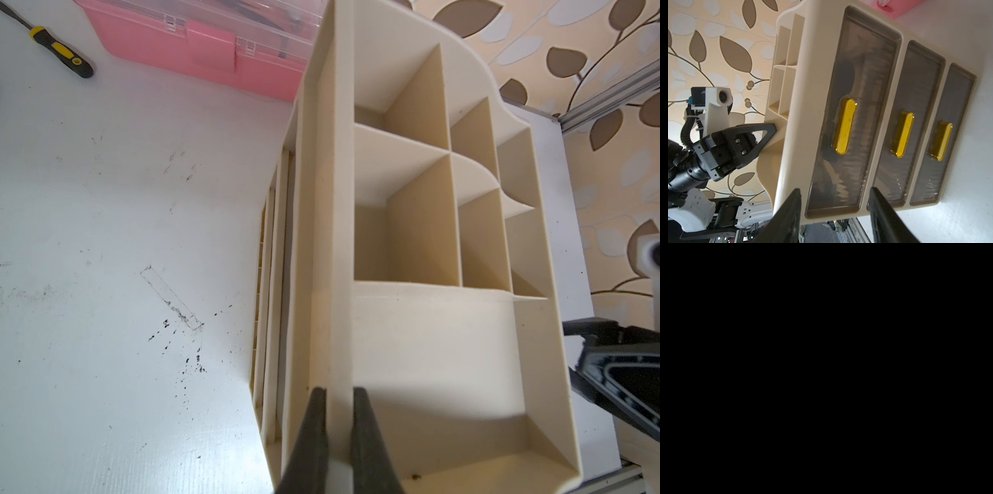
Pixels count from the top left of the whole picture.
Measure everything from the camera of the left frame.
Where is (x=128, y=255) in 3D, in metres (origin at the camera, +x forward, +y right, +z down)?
(0.312, -0.222, 0.009)

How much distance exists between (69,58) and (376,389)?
0.447 meters

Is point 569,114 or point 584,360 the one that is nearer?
point 584,360

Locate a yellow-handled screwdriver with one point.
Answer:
(58, 49)

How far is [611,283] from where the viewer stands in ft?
1.977

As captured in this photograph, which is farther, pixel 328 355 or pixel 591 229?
pixel 591 229

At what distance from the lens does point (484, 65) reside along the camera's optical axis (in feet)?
0.552

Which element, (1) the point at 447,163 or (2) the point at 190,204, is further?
(2) the point at 190,204

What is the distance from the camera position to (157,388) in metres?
0.298

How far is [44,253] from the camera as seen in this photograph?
289 millimetres

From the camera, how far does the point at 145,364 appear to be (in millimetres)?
299

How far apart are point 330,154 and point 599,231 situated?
2.739ft

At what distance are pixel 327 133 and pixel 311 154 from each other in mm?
20

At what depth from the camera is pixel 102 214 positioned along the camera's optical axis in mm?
312

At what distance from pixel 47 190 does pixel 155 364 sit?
0.673 feet

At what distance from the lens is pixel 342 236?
0.088m

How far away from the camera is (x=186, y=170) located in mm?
349

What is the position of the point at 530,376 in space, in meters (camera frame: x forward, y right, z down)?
(0.179, 0.135, 0.081)
